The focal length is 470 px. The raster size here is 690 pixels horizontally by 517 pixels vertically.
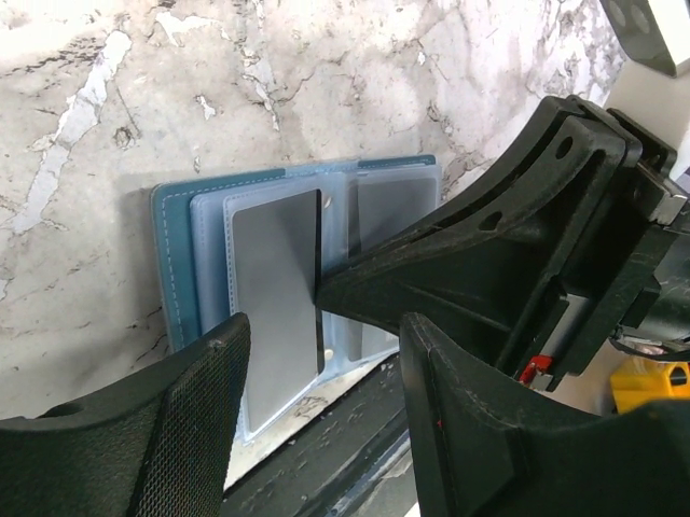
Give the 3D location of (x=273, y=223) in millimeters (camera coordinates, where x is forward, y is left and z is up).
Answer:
(170, 26, 13)

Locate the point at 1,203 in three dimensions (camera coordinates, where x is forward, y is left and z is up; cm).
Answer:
(12.1, 9.0, 1.4)

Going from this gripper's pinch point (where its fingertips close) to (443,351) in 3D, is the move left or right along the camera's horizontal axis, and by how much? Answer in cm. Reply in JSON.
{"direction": "right", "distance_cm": 2.9}

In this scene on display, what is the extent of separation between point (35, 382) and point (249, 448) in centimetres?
9.4

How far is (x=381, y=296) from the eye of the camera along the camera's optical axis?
0.625 feet

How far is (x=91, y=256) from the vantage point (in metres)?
0.140

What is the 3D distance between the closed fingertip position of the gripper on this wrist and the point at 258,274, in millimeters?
35

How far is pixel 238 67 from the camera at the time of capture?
163 mm

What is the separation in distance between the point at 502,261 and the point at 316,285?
77mm

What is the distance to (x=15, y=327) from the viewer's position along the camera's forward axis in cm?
12.9

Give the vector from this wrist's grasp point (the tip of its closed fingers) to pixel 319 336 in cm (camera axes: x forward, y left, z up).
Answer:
(5.8, 0.5, -1.4)

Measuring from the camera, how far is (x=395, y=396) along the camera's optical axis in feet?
0.916

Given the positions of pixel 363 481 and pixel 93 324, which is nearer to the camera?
pixel 93 324

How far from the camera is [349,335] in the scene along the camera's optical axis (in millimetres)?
219

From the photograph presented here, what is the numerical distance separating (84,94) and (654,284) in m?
0.188

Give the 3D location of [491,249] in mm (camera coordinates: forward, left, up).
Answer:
(169, -53, 3)

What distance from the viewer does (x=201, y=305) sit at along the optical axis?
0.156 metres

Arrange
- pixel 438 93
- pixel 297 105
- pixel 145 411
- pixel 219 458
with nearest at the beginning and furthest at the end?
1. pixel 145 411
2. pixel 219 458
3. pixel 297 105
4. pixel 438 93

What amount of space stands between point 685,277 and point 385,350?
0.439 ft

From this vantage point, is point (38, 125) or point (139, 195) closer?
point (38, 125)

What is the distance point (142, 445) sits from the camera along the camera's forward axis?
0.226 feet

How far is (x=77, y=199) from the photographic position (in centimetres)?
13.4

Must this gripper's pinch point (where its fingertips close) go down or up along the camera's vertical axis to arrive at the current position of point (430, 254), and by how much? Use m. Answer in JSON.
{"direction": "up", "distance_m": 0.022}

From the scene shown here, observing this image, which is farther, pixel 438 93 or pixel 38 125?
pixel 438 93

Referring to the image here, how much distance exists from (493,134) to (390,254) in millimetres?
161

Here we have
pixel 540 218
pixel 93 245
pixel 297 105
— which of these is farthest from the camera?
pixel 297 105

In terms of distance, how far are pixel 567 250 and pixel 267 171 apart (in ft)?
0.360
